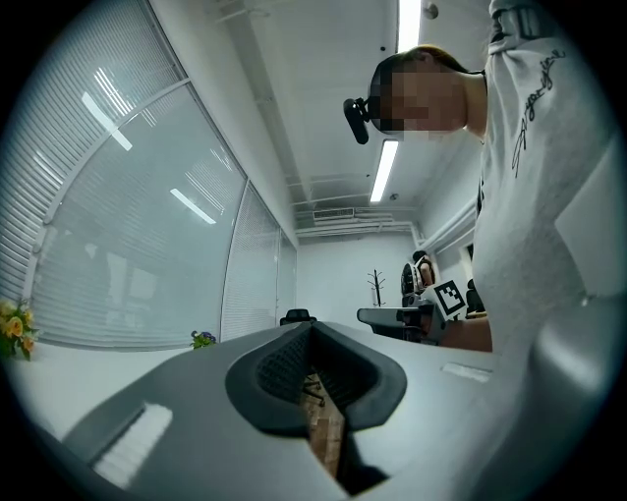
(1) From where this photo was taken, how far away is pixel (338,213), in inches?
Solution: 116.2 in.
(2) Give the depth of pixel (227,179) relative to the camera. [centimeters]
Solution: 109.1 cm.
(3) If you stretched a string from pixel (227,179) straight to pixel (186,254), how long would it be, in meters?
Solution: 0.746 m.
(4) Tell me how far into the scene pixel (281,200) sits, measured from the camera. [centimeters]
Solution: 243.2 cm.
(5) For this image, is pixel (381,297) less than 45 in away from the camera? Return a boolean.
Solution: False
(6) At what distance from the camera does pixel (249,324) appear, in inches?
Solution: 49.4 in.
